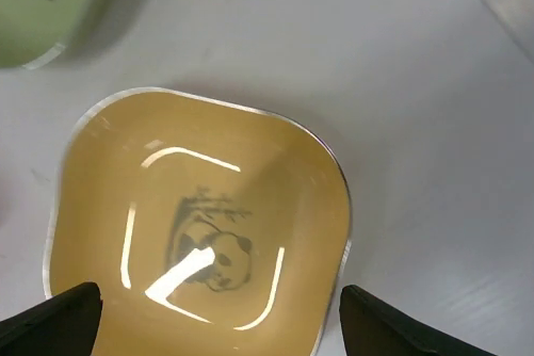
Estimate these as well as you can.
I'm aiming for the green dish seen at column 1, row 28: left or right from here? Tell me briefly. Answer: Left, judging by the image.
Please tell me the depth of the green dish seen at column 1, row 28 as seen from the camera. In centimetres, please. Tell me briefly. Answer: Estimated at 23.5 centimetres.
